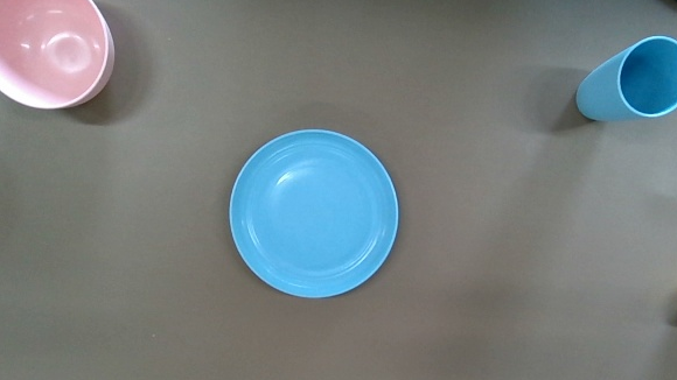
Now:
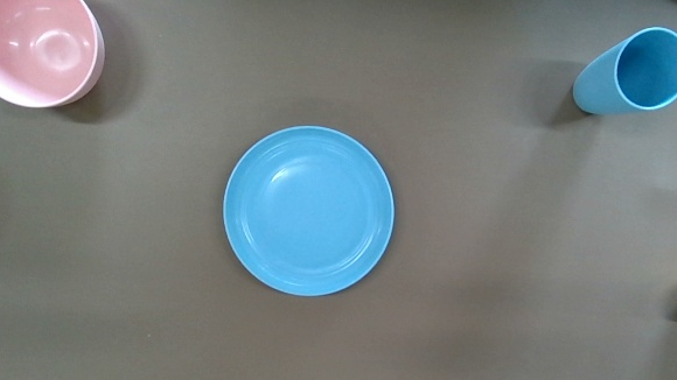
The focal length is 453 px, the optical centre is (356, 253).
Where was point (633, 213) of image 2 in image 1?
[634, 219]
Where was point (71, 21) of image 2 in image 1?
[82, 24]
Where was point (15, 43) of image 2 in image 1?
[27, 45]
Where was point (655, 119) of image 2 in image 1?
[657, 126]
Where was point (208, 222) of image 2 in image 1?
[214, 223]
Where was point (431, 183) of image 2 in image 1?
[435, 187]
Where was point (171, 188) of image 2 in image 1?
[177, 189]
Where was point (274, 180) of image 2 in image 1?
[280, 182]
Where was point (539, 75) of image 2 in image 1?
[543, 81]
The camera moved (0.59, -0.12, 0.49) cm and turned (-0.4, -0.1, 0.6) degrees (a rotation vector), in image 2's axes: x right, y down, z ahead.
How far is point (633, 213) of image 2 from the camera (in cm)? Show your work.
Match in image 1: (634, 219)
Lens distortion: small
With the camera's turn undone = (634, 219) rotated by (0.4, 0.1, -0.6) degrees = (635, 213)
Disparity in x = 635 - 633 = 2 px, too small to triangulate
Depth ≈ 57.1 cm
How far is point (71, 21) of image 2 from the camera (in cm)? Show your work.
Match in image 1: (82, 24)
Lens distortion: small
With the camera's turn undone = (82, 24) rotated by (0.4, 0.1, -0.6) degrees = (80, 23)
Disparity in x = 80 - 71 = 9 px, too small to triangulate
Depth ≈ 49.4 cm
